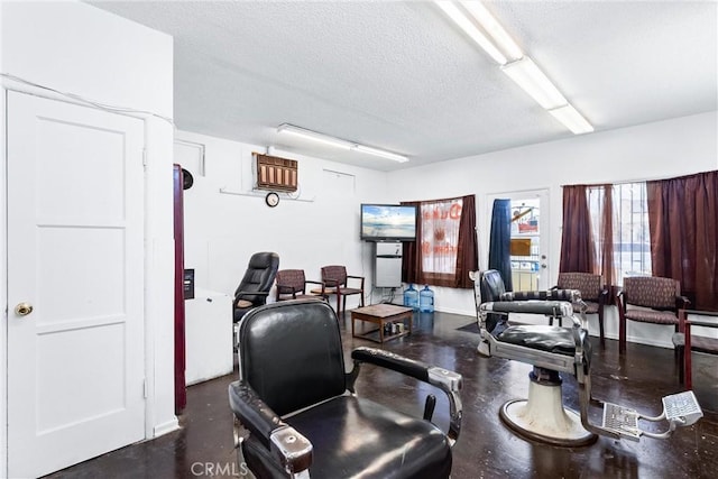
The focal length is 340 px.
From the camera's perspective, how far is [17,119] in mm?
1768

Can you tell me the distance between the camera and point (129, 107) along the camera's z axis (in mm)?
2125

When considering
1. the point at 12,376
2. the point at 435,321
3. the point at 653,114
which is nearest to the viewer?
the point at 12,376

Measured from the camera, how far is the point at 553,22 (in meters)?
2.22

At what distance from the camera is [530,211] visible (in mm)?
5172

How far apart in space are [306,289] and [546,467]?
4233 mm

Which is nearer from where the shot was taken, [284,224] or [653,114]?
[653,114]

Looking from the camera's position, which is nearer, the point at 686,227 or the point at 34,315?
the point at 34,315

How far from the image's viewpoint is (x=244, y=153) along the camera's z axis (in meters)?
5.04

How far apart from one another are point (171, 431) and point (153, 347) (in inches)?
23.0

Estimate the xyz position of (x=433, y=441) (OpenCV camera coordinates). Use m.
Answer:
(0.28, 0.75, 1.26)

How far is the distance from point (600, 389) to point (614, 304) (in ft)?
6.50

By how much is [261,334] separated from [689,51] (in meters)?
3.58

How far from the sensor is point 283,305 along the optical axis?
154 centimetres

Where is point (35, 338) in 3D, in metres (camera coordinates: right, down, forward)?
(-1.74, 0.53, 1.81)

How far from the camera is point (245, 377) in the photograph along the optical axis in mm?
1321

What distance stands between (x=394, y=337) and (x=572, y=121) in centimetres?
333

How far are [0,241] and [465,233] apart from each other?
5462 millimetres

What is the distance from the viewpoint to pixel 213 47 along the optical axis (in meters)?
2.51

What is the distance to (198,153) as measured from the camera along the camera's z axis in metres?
4.64

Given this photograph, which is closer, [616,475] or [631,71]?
[616,475]

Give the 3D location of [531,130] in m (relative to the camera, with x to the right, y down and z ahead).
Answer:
(2.26, -1.43, 4.42)

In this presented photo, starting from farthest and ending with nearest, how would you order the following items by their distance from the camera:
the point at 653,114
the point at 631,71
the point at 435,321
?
the point at 435,321 > the point at 653,114 > the point at 631,71
